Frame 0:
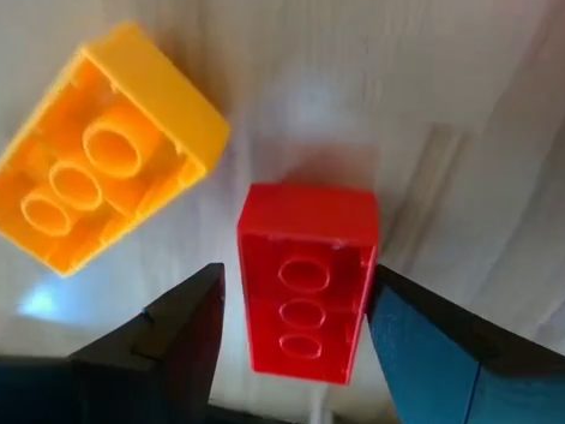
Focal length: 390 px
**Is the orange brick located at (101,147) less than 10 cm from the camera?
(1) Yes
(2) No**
(1) Yes

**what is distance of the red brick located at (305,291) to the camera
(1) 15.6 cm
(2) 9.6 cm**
(2) 9.6 cm

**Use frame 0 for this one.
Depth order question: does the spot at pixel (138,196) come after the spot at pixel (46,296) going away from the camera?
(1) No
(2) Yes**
(1) No

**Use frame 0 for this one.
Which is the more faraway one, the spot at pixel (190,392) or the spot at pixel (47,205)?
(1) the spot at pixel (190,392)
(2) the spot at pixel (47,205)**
(2) the spot at pixel (47,205)

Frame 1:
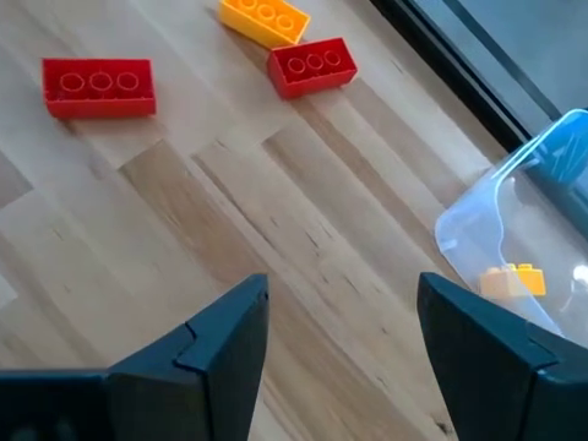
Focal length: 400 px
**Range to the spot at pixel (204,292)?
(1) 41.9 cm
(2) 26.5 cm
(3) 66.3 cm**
(2) 26.5 cm

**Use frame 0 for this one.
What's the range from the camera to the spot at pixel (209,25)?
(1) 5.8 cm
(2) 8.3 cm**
(2) 8.3 cm

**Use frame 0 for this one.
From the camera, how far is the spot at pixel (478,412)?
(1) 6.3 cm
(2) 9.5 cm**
(1) 6.3 cm

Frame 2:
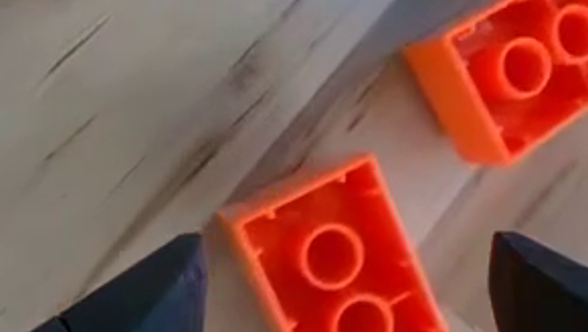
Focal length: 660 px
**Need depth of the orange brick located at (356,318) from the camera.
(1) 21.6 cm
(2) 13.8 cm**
(2) 13.8 cm

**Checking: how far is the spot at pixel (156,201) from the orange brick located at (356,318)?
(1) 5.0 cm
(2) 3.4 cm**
(1) 5.0 cm

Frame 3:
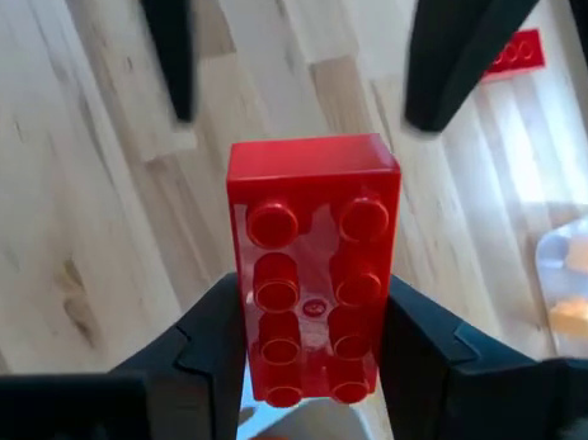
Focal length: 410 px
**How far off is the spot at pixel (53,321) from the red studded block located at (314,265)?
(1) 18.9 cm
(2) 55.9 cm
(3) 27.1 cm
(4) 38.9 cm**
(1) 18.9 cm

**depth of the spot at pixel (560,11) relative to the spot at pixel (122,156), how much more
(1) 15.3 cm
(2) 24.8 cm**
(1) 15.3 cm

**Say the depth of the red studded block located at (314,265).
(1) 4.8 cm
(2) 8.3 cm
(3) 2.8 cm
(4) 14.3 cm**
(2) 8.3 cm

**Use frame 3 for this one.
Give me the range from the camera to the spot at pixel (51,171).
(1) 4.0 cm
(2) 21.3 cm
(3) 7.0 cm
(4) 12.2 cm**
(2) 21.3 cm

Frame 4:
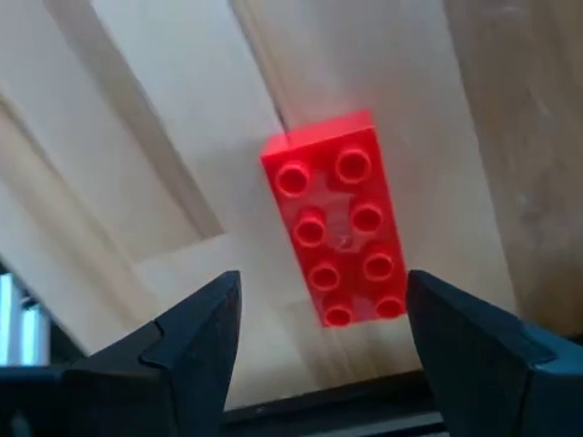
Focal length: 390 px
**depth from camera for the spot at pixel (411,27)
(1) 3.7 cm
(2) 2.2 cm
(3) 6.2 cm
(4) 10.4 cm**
(4) 10.4 cm

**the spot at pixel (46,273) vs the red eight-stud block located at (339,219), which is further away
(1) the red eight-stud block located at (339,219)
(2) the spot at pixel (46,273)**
(2) the spot at pixel (46,273)

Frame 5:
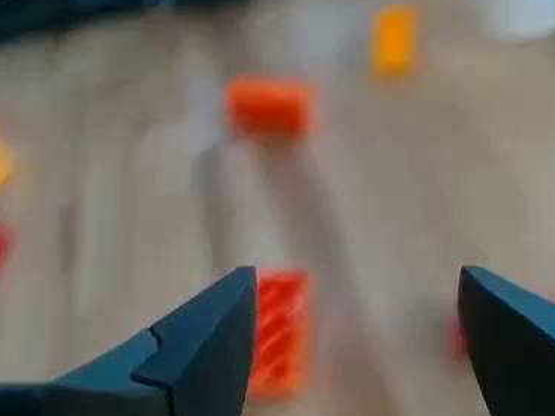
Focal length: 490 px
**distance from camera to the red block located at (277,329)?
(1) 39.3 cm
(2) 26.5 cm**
(2) 26.5 cm

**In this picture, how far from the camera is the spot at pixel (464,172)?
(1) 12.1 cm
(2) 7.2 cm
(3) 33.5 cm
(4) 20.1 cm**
(3) 33.5 cm

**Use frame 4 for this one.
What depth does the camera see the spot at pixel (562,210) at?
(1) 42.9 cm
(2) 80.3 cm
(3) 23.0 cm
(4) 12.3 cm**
(4) 12.3 cm

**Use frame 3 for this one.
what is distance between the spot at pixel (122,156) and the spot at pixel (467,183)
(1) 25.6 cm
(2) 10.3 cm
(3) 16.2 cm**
(1) 25.6 cm

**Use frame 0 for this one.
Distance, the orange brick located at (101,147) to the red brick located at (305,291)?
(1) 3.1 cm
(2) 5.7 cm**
(2) 5.7 cm

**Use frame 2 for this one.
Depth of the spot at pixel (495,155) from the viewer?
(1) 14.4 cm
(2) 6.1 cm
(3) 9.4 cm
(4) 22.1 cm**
(1) 14.4 cm

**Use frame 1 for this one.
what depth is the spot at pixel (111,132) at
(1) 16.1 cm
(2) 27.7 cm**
(2) 27.7 cm

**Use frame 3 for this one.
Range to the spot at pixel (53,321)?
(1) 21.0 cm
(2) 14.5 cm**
(1) 21.0 cm

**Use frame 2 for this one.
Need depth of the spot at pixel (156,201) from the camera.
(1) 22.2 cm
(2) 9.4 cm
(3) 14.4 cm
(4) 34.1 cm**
(3) 14.4 cm

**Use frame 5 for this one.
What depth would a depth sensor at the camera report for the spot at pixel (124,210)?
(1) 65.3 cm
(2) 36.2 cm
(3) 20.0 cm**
(2) 36.2 cm

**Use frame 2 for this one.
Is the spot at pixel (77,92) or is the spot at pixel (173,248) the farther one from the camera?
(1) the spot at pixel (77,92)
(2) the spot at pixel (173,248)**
(1) the spot at pixel (77,92)

